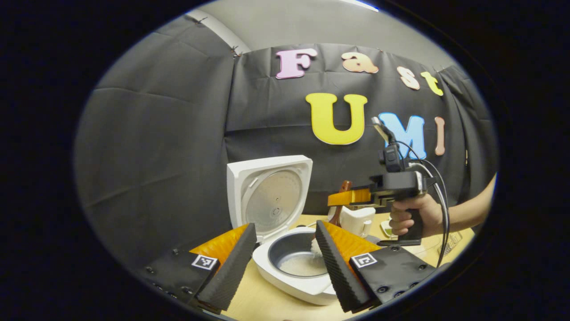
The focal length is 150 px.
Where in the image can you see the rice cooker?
[294,276]

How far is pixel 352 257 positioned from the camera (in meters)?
0.07

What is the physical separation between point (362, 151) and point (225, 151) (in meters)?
0.80

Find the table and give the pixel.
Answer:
(262, 303)

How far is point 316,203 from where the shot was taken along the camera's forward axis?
81.9 cm

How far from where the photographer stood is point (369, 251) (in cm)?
7.1

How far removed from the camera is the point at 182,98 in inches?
19.33

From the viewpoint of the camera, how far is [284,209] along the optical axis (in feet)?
1.27

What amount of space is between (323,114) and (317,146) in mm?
205

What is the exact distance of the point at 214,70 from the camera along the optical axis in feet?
2.08

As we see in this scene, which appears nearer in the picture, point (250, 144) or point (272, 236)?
point (272, 236)

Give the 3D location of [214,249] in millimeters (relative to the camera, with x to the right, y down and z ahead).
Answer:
(-56, 77, 82)

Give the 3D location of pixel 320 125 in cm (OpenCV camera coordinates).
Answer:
(19.5, -23.2, 73.5)

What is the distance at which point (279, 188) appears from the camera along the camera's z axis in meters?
0.34

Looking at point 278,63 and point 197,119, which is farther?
point 278,63

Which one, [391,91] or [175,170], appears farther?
[391,91]

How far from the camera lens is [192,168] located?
583mm

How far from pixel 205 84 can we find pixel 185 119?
0.29 metres

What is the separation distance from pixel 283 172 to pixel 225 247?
0.25 meters
